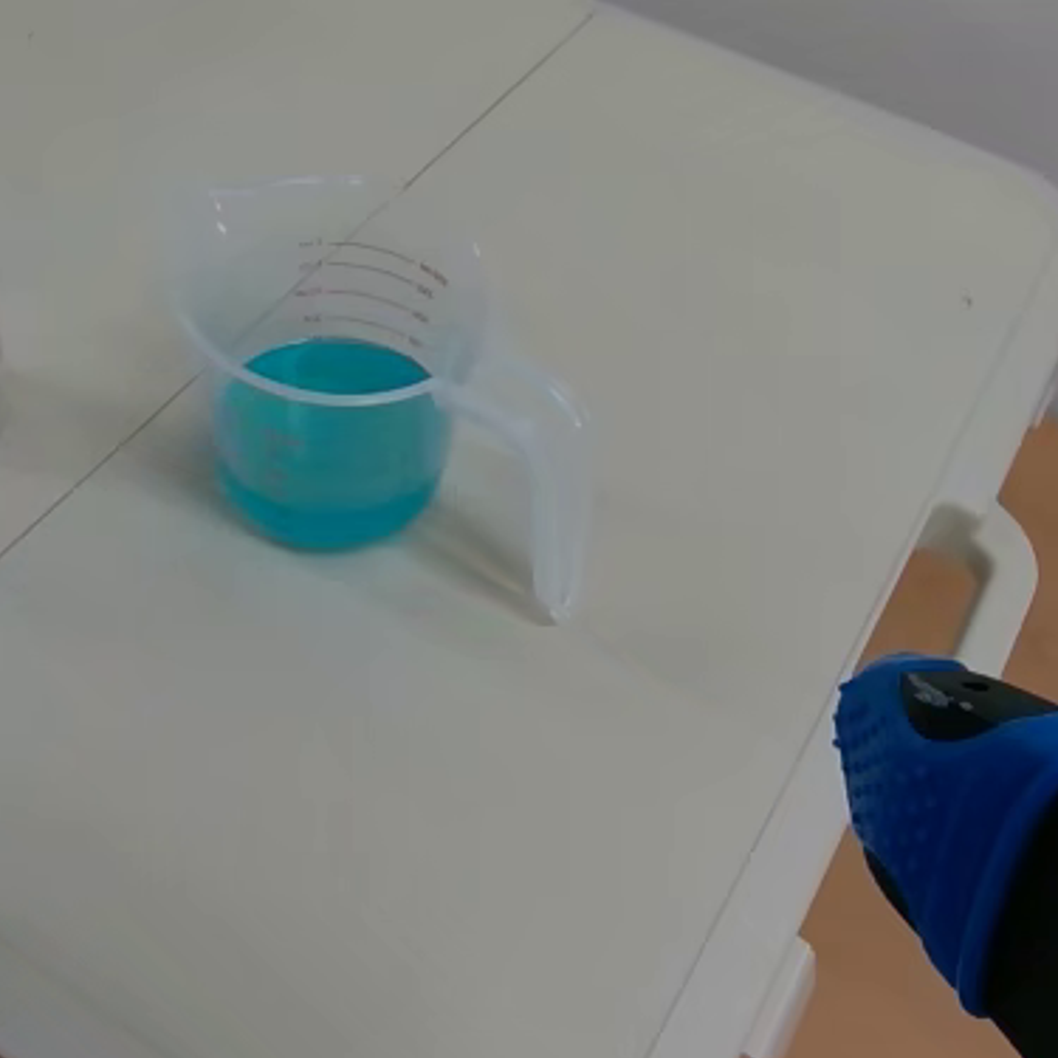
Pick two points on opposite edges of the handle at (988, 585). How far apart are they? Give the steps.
Physical span ≈ 5.4 cm
Endpoints: (966, 512), (1009, 652)
Span in pixels = sqrt((1009 - 966)^2 + (652 - 512)^2) = 146 px
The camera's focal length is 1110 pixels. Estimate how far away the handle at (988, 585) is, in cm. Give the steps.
Depth = focal length * physical span / span in pixels = 1110 * 5.4 / 146 = 41.1 cm
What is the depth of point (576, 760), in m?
0.333
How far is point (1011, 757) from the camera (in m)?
0.088
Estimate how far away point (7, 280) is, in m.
0.419
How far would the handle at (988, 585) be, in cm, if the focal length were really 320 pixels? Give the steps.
Depth = focal length * physical span / span in pixels = 320 * 5.4 / 146 = 11.8 cm
